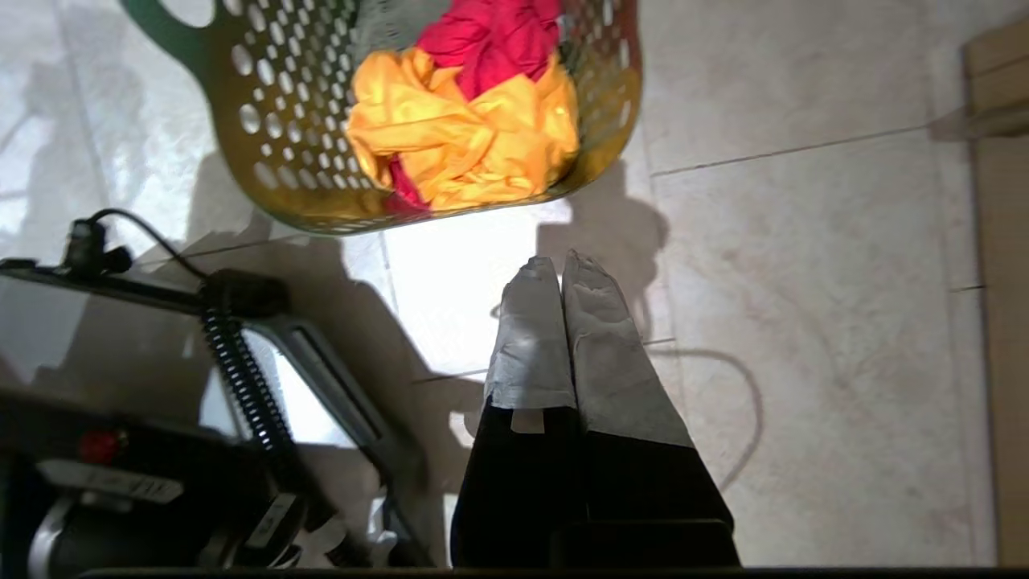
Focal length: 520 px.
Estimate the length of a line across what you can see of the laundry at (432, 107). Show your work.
Physical size ≈ 22.2 cm
Edge pixels: (349, 119), (573, 88)
Apparent size = √((573 - 349)² + (119 - 88)²) = 226 px
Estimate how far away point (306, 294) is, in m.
0.666
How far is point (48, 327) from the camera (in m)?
0.410
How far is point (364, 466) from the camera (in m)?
0.428
